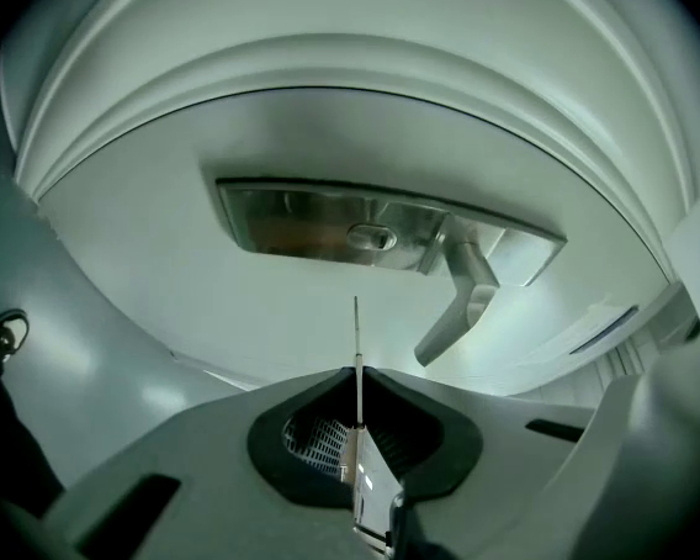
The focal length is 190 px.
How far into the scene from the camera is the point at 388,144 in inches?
3.85

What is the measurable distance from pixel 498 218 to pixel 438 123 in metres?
0.083

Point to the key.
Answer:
[358, 337]

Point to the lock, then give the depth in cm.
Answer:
[370, 238], 14.1 cm

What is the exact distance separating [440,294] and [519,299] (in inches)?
4.86

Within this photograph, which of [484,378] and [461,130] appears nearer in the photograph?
[461,130]

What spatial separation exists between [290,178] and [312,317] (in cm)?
19.9

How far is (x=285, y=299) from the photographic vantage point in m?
0.240

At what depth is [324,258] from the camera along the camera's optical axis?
16.0 cm

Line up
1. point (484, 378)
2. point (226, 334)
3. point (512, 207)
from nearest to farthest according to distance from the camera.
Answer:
point (512, 207) < point (226, 334) < point (484, 378)

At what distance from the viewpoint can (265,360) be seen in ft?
1.605

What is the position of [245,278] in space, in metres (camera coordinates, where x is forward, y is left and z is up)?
(0.213, 0.128, 0.002)

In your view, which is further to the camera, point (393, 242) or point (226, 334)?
point (226, 334)

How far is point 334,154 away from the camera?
0.105 meters

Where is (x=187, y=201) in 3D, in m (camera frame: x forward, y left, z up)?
(0.134, 0.152, 0.073)

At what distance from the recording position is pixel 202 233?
0.534 feet

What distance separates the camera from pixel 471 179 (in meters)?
0.106

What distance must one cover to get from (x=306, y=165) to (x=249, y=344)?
43.2cm

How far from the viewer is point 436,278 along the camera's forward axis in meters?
0.184
